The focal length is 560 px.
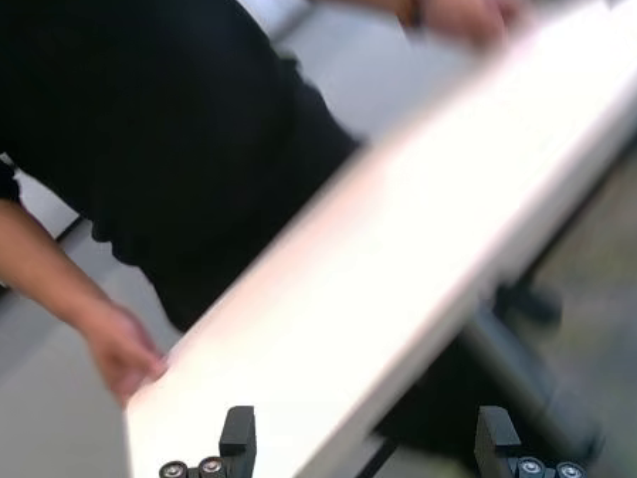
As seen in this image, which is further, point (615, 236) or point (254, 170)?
point (615, 236)

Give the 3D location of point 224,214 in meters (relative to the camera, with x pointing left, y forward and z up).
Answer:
(0.119, 0.720, 0.030)

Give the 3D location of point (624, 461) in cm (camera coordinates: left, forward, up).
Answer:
(-57.0, 98.6, -41.3)

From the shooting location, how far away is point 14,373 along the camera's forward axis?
45.98 inches

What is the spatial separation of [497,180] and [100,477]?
3.979 feet

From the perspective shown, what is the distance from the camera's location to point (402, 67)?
1.536 meters

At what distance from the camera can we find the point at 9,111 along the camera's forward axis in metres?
0.658

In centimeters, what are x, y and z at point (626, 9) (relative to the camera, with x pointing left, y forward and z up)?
(-24.1, 44.1, 17.9)

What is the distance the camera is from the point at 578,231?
64.19 inches

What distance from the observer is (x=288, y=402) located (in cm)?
32.8

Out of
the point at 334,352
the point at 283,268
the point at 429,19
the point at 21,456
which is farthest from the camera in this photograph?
the point at 21,456

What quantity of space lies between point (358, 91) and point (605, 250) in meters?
0.787

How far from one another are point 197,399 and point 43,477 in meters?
0.969

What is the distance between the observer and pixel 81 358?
3.994 ft

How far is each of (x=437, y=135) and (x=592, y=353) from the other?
93.2 centimetres

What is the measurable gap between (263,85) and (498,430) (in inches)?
24.53

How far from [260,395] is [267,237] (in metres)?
0.399

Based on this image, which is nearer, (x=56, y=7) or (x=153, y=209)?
(x=56, y=7)

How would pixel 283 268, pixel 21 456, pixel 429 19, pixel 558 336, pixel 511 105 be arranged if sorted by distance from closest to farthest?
pixel 511 105 → pixel 283 268 → pixel 429 19 → pixel 21 456 → pixel 558 336

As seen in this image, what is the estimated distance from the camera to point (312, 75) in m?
1.435

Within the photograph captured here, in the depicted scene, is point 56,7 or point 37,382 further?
point 37,382

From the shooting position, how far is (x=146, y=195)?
696 mm

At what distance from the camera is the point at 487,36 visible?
2.103 ft
